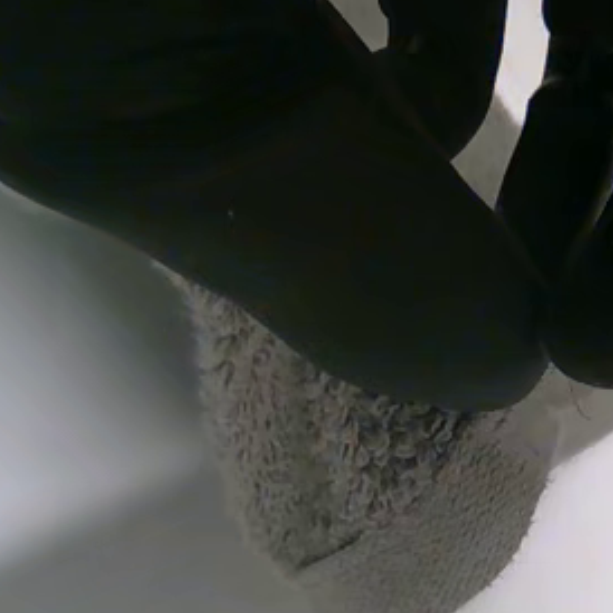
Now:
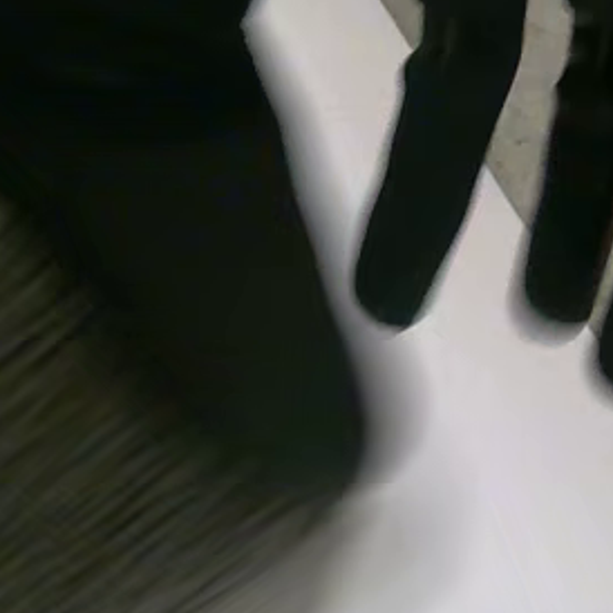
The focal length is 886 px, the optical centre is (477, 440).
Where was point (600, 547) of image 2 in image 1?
out of view
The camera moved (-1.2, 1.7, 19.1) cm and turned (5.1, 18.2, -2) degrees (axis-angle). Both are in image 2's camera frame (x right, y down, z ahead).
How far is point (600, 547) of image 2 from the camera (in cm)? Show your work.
In image 1: out of view, so can't triangulate
Depth by eye ≈ 35.6 cm
